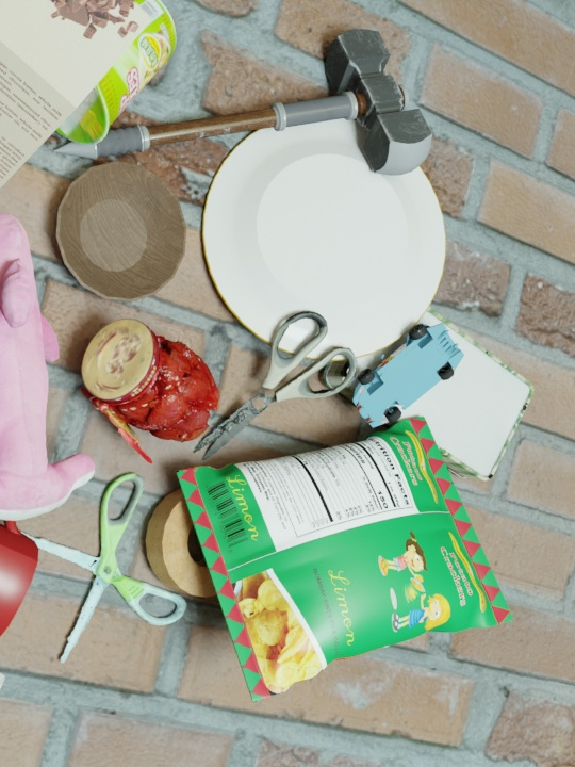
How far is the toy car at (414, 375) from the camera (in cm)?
88.7
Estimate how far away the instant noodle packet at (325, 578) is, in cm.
83.4
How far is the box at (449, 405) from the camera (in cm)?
94.4
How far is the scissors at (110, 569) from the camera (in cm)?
83.7
